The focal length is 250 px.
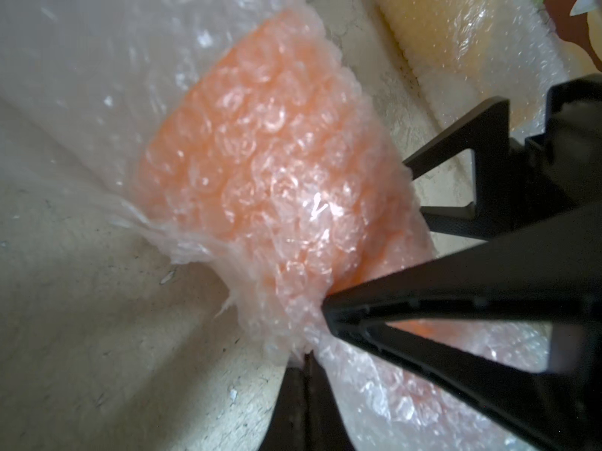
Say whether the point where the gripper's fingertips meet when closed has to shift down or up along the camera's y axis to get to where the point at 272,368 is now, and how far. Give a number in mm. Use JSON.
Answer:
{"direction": "down", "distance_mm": 20}

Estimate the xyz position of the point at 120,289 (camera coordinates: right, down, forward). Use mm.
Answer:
(-74, 25, 105)

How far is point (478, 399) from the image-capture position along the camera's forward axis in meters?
0.069

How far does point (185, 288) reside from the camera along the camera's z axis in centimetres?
11.8

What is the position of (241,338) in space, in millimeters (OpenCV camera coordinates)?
(-29, 52, 127)

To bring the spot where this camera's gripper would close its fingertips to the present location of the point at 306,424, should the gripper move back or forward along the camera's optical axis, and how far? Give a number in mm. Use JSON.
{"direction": "back", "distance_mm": 29}

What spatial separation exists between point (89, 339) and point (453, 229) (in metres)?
0.174

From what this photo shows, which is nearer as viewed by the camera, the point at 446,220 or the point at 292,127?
the point at 292,127

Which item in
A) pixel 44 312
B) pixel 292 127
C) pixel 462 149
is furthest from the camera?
pixel 462 149

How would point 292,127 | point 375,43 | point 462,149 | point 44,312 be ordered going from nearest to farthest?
point 292,127 < point 44,312 < point 462,149 < point 375,43

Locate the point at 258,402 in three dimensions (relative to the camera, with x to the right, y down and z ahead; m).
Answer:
(-0.021, 0.081, 0.125)

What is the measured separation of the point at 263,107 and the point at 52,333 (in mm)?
107

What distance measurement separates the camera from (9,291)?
0.293 ft

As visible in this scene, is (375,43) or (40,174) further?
(375,43)

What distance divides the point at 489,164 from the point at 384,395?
0.109 m

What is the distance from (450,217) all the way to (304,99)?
0.107m

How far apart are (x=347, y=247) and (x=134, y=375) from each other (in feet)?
0.320

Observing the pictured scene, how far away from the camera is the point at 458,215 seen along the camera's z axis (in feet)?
0.448

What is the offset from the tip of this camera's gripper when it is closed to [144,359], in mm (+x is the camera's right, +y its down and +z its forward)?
(-65, 2, 9)

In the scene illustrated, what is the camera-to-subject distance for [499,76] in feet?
0.692

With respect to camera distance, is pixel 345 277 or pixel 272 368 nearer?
pixel 345 277

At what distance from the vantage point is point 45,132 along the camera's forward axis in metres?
0.100

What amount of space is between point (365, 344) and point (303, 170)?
0.189 feet

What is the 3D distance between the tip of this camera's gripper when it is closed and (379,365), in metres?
0.033

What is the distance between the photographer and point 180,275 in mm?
118

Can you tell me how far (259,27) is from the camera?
0.064 metres

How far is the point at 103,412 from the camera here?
3.78 inches
